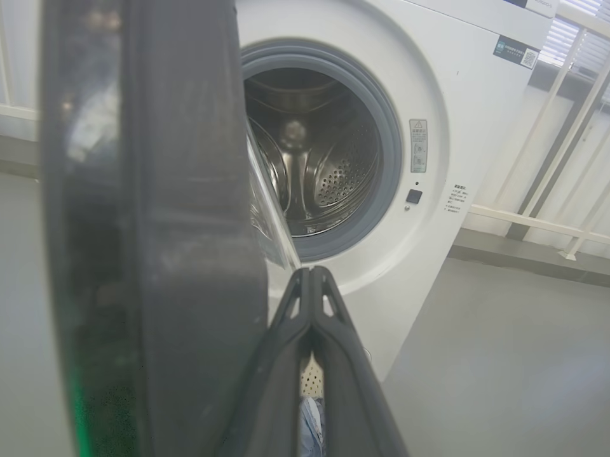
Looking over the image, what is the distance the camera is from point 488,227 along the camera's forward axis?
1257 millimetres

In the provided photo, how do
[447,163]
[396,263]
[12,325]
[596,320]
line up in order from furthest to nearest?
[596,320] > [12,325] > [396,263] > [447,163]

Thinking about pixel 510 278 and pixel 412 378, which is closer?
pixel 412 378

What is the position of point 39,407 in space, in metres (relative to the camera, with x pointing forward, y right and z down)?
(0.510, -0.434, 0.295)

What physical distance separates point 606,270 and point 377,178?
1.347 meters

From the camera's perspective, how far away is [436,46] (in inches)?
13.90

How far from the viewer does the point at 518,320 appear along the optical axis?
3.091 feet

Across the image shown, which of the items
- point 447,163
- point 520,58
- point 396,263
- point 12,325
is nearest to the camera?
point 520,58

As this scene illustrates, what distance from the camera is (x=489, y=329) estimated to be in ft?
2.912

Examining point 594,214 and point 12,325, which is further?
point 594,214

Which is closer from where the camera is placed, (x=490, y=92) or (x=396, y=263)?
(x=490, y=92)

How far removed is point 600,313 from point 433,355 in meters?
0.784

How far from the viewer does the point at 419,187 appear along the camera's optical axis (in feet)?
1.516

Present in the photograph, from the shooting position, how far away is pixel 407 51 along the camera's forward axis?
36.7 centimetres

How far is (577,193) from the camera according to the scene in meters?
1.071

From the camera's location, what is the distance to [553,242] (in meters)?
1.269

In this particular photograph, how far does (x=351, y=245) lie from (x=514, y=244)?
1.101 m

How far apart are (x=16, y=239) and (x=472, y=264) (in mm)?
1468

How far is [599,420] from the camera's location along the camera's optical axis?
663mm

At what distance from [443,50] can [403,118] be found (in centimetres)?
9.2

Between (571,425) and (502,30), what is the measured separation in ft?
2.706

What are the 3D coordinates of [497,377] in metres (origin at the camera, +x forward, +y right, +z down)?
(0.737, 0.469, 0.366)

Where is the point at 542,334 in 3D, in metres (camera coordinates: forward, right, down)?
(0.904, 0.721, 0.324)
